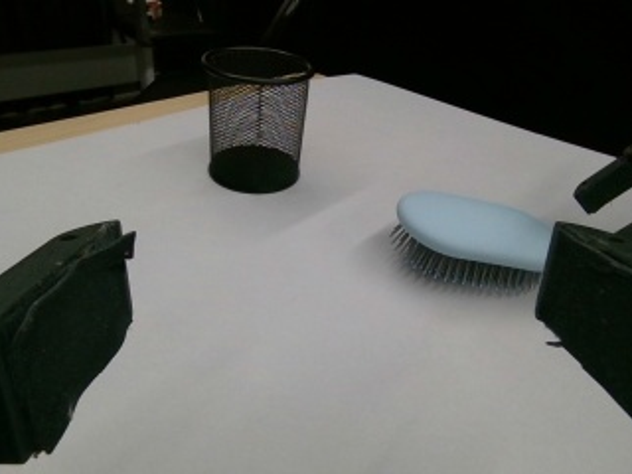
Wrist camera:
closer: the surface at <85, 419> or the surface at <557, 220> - the surface at <85, 419>
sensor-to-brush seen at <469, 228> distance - 29.5 cm
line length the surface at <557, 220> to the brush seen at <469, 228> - 16.4 cm
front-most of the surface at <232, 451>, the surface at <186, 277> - the surface at <232, 451>
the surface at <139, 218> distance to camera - 31.8 cm
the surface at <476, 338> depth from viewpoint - 26.2 cm
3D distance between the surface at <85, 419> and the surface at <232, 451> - 6.8 cm
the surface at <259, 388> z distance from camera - 21.5 cm
